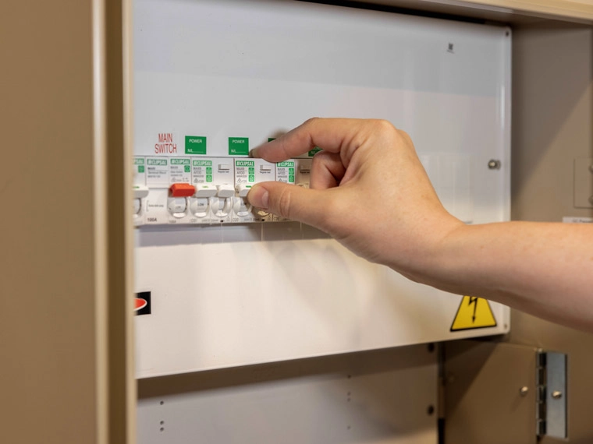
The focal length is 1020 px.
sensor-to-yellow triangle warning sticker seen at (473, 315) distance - 97.6 centimeters
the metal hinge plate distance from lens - 96.8 centimeters
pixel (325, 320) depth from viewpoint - 88.9 centimeters
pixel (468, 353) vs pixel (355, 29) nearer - pixel (355, 29)
